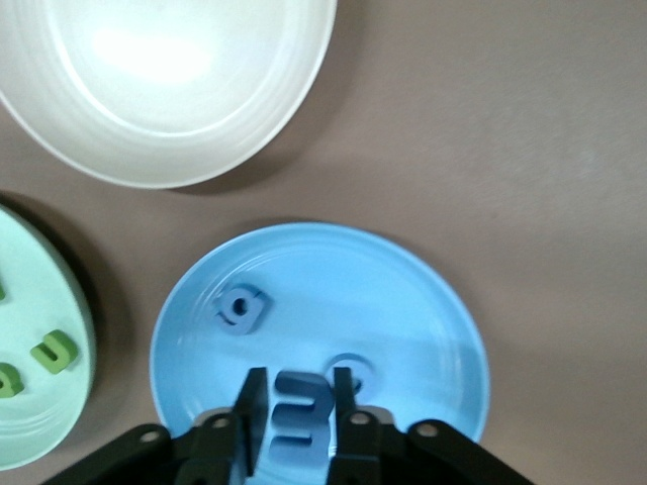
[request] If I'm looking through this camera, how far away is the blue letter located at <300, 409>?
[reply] 0.143 m.
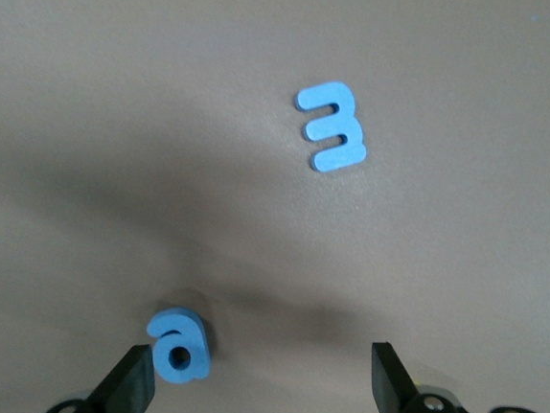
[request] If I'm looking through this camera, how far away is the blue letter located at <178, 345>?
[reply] 0.163 m.
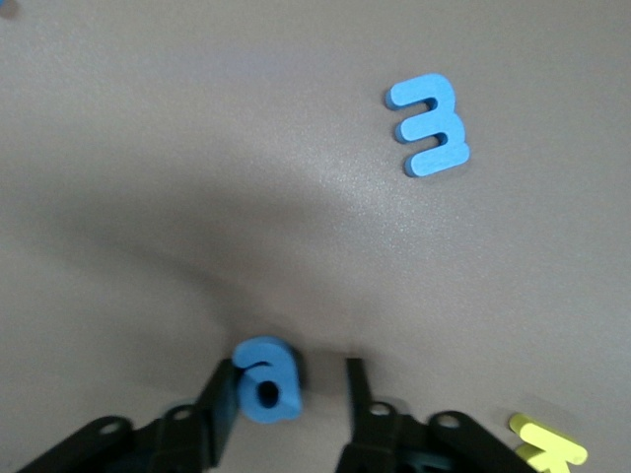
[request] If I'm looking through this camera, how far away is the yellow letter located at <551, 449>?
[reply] 0.156 m.
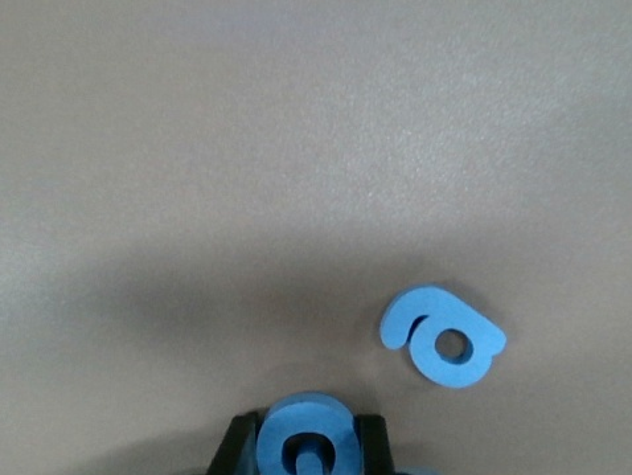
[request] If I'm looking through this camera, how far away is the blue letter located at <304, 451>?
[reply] 0.146 m.
